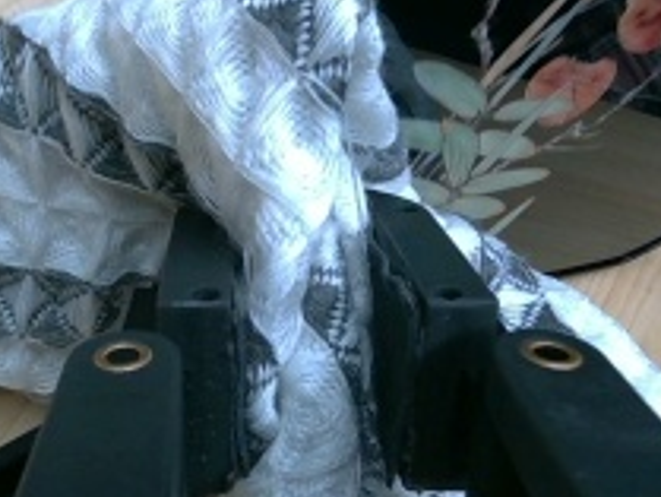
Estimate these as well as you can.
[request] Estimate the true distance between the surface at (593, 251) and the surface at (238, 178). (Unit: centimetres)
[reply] 13.0 centimetres
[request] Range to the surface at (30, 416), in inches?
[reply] 4.5 inches
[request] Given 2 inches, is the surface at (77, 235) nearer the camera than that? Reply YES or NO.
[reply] NO
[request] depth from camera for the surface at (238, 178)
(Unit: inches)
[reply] 3.3 inches
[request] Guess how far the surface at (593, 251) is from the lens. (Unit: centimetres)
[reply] 18.8 centimetres
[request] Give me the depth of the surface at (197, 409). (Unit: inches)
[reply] 3.1 inches
